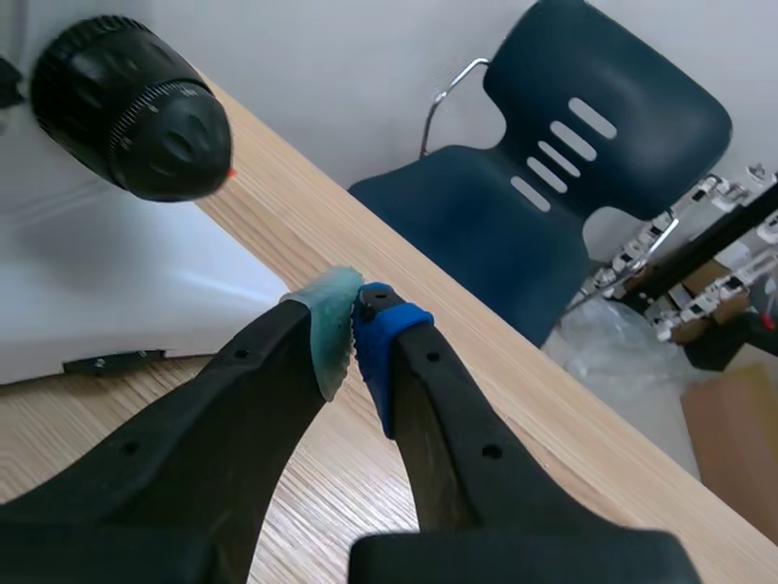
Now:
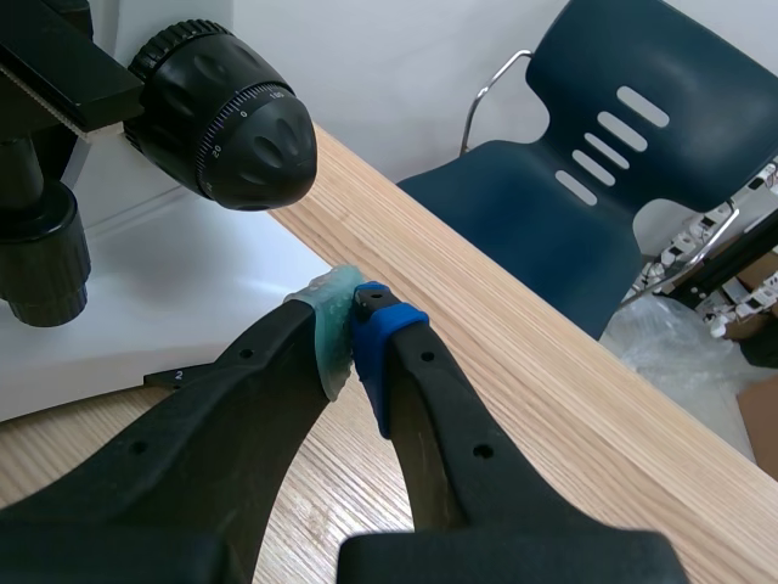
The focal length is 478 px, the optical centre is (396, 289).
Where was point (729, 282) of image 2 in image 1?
[675, 288]
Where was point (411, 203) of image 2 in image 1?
[354, 204]
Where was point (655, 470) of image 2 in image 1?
[575, 461]
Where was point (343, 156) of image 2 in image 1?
[285, 153]
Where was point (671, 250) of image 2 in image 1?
[622, 256]
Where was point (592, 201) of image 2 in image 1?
[546, 207]
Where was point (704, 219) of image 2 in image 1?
[652, 228]
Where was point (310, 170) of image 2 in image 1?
[222, 166]
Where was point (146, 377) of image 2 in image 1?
[66, 365]
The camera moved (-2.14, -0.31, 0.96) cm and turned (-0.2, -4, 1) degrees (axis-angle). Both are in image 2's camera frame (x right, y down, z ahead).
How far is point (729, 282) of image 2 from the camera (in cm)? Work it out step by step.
Same point in image 1: (675, 288)
Lens distortion: small
Corrected for the turn = (675, 288) rotated by (0.2, 4, -1) degrees = (722, 281)
Shift in x = 722 - 729 = -7 px, too small to triangulate
Depth: about 150.1 cm
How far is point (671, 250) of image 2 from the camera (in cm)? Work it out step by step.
Same point in image 1: (622, 256)
Lens distortion: small
Corrected for the turn = (622, 256) rotated by (0.2, 4, -1) degrees = (664, 249)
Shift in x = 664 - 671 = -7 px, too small to triangulate
Depth: about 150.8 cm
